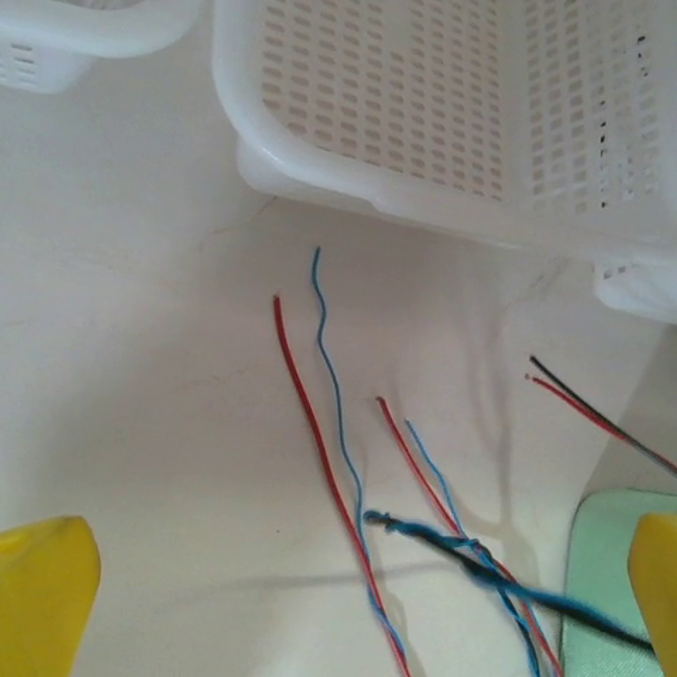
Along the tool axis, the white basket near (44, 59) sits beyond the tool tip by 15.4 cm.
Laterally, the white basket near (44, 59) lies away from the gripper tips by 11.5 cm left.
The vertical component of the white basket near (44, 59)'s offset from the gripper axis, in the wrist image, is 7.7 cm up.
